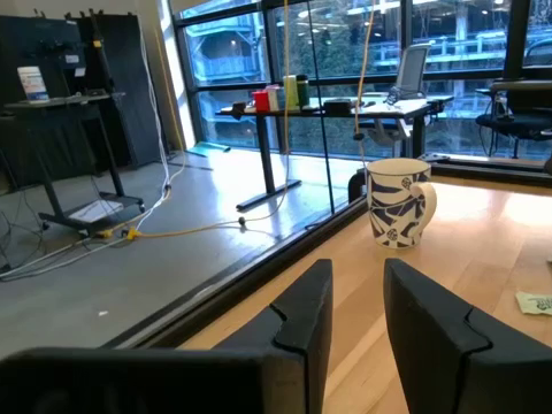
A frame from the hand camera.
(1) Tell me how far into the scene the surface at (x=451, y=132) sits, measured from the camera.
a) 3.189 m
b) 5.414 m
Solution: a
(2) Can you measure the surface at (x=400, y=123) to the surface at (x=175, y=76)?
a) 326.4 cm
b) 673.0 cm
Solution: a
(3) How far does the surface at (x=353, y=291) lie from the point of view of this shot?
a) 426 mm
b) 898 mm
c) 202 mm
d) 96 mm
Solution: a
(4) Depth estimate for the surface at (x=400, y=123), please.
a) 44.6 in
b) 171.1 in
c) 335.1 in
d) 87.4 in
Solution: d
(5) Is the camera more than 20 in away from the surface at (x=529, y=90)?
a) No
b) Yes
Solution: b
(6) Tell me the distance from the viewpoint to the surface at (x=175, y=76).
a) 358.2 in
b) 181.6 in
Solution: b
